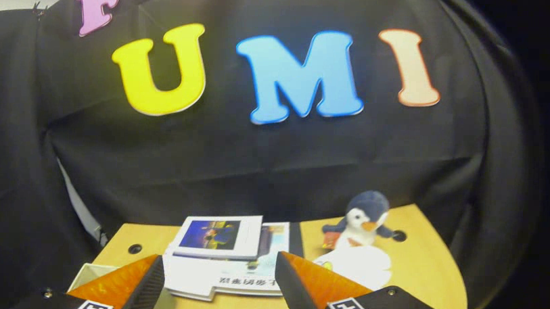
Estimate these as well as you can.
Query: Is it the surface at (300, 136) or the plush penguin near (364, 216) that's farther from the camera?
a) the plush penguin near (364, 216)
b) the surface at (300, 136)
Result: b)
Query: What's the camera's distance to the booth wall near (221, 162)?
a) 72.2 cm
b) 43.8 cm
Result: a)
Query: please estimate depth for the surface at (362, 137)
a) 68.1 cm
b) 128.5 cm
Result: a)
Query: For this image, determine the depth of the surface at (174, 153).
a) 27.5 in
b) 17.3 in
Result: a)
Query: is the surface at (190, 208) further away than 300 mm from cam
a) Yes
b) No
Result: a)
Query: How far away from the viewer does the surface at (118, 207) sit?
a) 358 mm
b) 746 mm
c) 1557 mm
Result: b)
